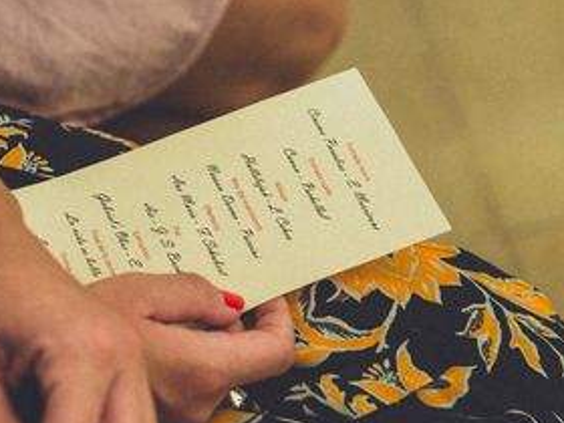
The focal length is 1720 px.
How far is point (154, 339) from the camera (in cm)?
69.8
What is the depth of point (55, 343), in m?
0.66
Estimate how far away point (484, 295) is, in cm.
81.4
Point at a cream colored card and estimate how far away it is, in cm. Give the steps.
Position in the image: (244, 196)
Edges: (31, 228), (417, 172)
Size in pixels = √((417 − 31)² + (228 − 172)²) = 390 px
True size ≈ 18.3 cm
Distance from the camera = focal length × true size ÷ size in pixels = 1720 × 18.3 ÷ 390 = 80.7 cm
